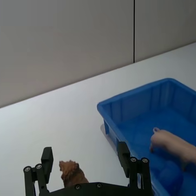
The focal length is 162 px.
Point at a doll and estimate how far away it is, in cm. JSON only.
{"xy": [73, 173], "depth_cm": 21.2}
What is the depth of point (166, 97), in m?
0.354
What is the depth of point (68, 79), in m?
0.527
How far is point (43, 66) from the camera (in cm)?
47.9
